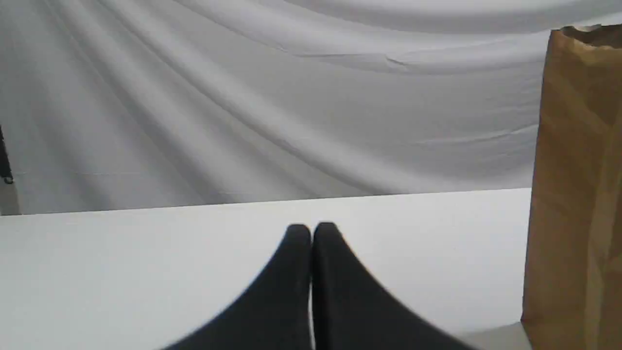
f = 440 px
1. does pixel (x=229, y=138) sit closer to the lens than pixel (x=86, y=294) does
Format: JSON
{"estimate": false}
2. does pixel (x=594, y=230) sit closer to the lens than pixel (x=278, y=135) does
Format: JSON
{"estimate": true}
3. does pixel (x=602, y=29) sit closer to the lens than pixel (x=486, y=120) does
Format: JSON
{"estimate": true}
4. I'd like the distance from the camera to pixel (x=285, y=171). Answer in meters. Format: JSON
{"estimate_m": 1.29}
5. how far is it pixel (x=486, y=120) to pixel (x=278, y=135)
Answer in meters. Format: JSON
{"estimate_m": 0.58}
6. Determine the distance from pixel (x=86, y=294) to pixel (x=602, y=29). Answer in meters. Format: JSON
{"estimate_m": 0.58}
